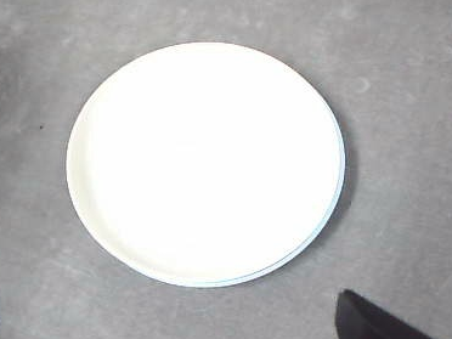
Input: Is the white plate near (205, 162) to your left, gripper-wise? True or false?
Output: False
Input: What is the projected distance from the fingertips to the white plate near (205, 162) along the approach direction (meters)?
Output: 0.308 m
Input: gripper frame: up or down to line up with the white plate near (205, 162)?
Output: Down
